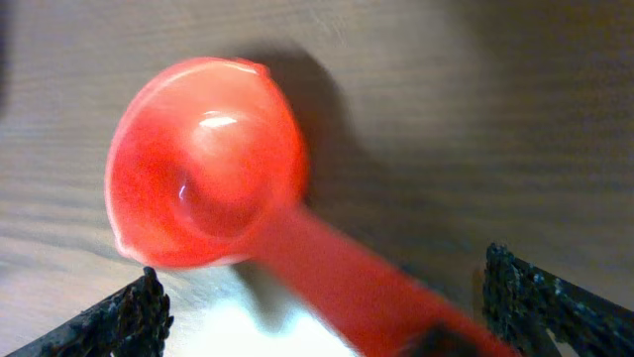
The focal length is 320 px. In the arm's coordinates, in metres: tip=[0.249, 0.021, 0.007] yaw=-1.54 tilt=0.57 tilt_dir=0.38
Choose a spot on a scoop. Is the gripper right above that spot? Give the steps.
Scoop: at (203, 163)
Where the gripper would land: (327, 278)
Offset right in the picture ≈ -0.048 m
Offset up in the picture ≈ 0.042 m
Picture right, in the arm's axes = (cos(yaw), sin(yaw)) = (cos(-1.54), sin(-1.54)) = (0.031, -1.000)
Picture up, in the arm's axes = (-sin(yaw), cos(yaw)) = (1.000, 0.031)
Move = offset right × picture right + offset up × picture up = -0.048 × (0.031, -1.000) + 0.042 × (1.000, 0.031) = (0.041, 0.049) m
Goal = tip + move = (0.249, 0.021) + (0.041, 0.049) = (0.290, 0.070) m
Length of the move = √(0.041² + 0.049²) = 0.064 m
Lined up (within 0.02 m)? 0.064 ≥ 0.02, so no
